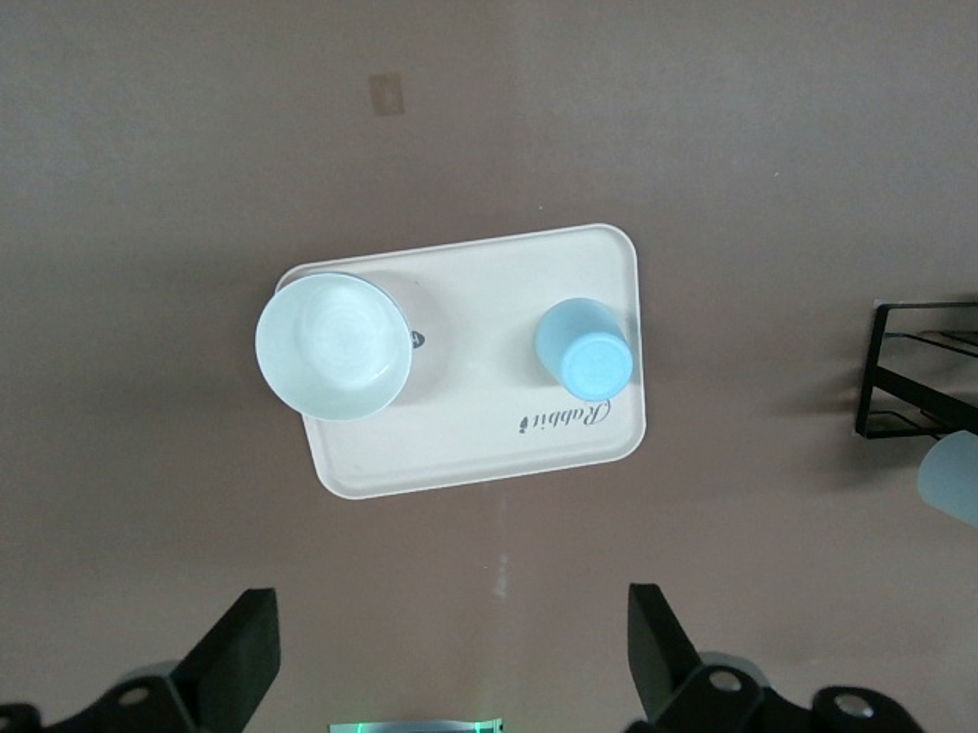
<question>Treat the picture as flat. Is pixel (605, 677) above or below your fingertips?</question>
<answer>below</answer>
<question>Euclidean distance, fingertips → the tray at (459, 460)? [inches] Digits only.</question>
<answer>15.6</answer>
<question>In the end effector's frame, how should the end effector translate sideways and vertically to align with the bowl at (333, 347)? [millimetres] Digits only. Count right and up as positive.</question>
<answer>[-126, 54]</answer>
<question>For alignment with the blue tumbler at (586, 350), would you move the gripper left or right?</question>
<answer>right</answer>
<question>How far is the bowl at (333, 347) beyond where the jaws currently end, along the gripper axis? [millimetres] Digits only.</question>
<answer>343</answer>
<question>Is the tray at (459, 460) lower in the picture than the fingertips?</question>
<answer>no</answer>
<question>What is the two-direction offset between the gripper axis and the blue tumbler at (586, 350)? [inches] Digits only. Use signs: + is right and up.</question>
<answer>[3.1, 2.1]</answer>
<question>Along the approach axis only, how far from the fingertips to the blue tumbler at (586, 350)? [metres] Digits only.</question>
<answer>0.285</answer>
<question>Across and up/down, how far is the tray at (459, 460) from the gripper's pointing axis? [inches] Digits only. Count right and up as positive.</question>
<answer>[-0.9, -2.1]</answer>
